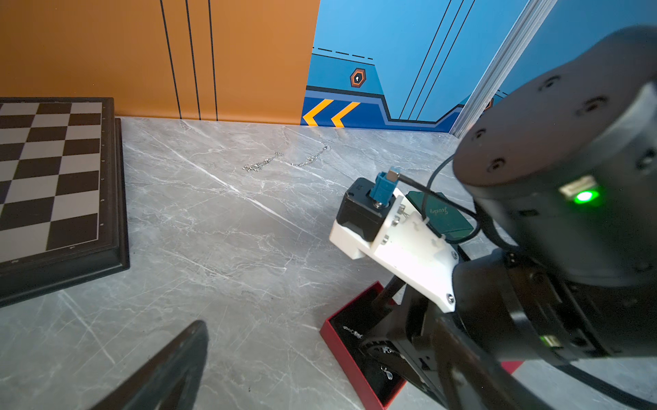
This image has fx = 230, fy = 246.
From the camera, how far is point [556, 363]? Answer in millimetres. 120
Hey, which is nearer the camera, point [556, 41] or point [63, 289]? point [63, 289]
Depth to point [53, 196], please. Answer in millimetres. 244
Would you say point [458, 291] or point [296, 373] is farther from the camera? point [296, 373]
